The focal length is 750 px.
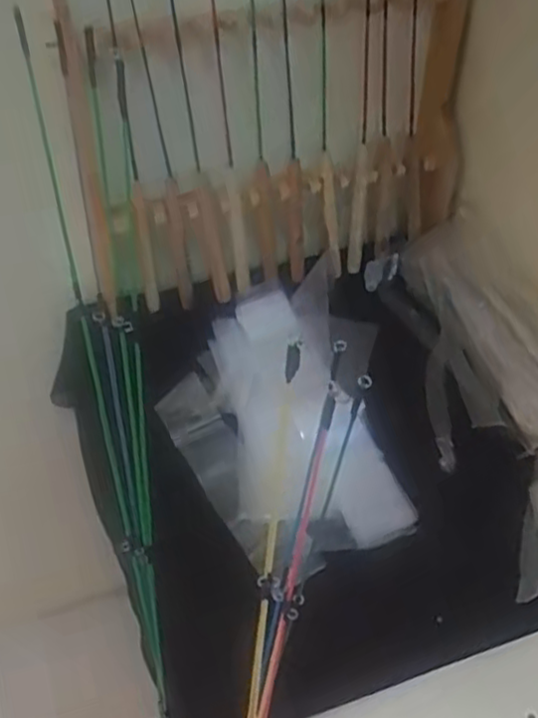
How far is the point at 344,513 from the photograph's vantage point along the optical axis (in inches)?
29.13

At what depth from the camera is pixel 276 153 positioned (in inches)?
39.73

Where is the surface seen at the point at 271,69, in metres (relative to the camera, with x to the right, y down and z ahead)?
(0.004, -0.363, 0.970)

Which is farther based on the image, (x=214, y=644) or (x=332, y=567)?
(x=214, y=644)

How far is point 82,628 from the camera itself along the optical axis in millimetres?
1394

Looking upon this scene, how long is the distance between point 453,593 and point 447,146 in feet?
2.07

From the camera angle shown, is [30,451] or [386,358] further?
[30,451]

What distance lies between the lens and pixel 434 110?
3.385ft

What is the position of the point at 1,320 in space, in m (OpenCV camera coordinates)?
(-0.302, -0.043, 0.855)

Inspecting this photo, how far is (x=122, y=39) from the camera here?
92.0cm

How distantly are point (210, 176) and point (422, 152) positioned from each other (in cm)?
31.4

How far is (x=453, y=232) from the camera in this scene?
989 millimetres

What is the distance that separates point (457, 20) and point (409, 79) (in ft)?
0.29

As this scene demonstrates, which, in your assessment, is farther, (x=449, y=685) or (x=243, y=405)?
(x=243, y=405)

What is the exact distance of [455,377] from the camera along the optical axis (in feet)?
2.98

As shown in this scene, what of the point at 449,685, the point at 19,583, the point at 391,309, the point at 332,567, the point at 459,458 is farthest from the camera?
the point at 19,583

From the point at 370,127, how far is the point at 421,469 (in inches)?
19.43

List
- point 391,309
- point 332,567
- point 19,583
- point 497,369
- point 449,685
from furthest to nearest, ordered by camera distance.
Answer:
point 19,583
point 391,309
point 497,369
point 332,567
point 449,685

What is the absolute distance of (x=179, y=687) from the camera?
0.86 meters

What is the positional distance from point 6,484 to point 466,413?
717 millimetres

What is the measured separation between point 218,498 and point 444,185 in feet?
1.90

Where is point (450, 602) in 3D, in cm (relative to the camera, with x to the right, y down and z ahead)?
(16.8, 22.5, 68.1)

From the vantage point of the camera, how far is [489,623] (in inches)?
26.14
